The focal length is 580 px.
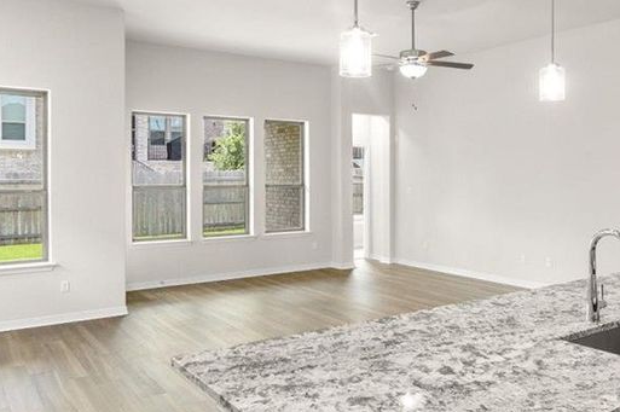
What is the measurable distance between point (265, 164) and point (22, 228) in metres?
3.42

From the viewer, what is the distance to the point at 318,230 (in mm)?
8875

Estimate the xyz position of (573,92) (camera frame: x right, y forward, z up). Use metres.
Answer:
(3.07, 6.50, 1.33)

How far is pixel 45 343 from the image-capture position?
5.16m

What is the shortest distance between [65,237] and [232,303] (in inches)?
72.4

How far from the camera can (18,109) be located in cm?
573

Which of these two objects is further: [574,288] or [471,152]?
[471,152]

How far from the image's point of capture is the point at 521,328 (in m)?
2.01

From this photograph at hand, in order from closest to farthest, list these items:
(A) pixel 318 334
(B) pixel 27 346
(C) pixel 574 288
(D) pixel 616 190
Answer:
1. (A) pixel 318 334
2. (C) pixel 574 288
3. (B) pixel 27 346
4. (D) pixel 616 190

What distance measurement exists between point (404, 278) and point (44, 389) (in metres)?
4.97

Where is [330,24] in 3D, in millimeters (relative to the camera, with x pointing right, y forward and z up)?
(237, 6330, 1984)

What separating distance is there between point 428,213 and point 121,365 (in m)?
5.34

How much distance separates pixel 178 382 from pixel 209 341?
39.6 inches

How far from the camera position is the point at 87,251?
19.5 feet

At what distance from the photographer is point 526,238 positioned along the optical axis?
280 inches

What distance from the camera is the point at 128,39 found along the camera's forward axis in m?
7.27

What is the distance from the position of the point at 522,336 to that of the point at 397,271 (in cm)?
671

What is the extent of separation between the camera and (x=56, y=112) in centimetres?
574

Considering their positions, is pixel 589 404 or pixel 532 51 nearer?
pixel 589 404

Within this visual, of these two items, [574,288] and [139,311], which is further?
[139,311]

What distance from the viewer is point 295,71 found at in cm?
855

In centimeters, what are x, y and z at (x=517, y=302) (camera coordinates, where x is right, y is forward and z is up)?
(87, 236, -40)

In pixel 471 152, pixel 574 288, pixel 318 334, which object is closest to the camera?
pixel 318 334
